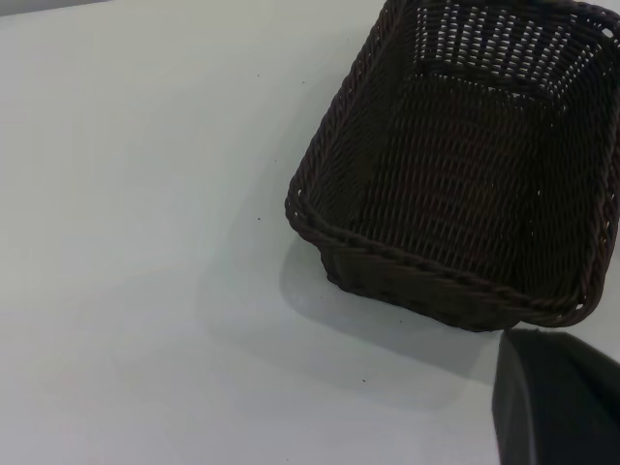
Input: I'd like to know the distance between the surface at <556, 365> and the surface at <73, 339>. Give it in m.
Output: 0.401 m
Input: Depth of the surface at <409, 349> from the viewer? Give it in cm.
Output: 43.2 cm
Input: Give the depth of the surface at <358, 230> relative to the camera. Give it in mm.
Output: 478 mm
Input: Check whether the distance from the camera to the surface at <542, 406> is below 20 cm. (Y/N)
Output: Y
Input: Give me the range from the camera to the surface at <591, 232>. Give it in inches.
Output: 14.6 in
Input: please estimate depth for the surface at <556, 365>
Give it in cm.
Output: 10.6 cm
